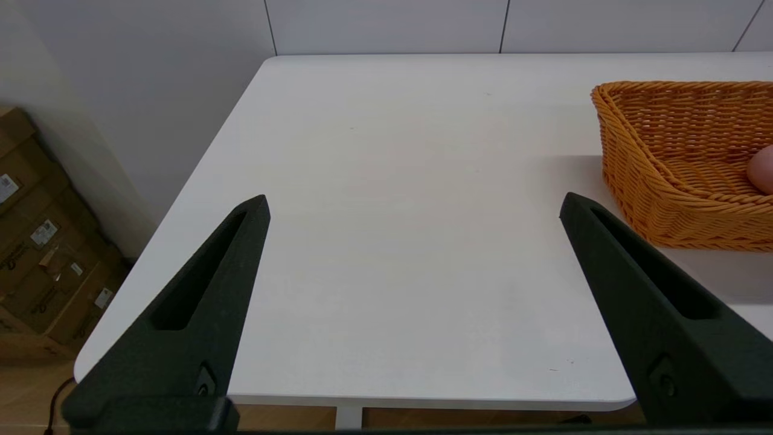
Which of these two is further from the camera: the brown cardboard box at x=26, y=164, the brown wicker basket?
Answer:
The brown cardboard box.
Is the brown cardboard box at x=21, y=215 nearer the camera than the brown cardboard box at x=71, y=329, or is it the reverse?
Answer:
The brown cardboard box at x=21, y=215.
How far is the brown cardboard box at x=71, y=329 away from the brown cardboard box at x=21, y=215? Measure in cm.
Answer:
About 33.1 cm.
